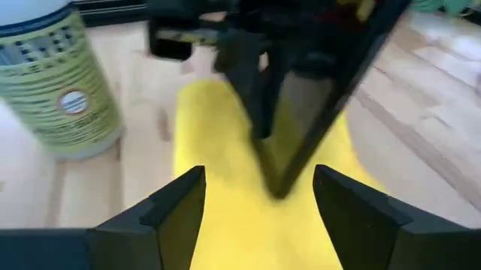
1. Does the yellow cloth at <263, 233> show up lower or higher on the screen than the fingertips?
Lower
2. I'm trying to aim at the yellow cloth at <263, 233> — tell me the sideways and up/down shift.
0.7 centimeters right and 6.9 centimeters down
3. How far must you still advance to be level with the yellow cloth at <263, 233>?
About 3.9 centimeters
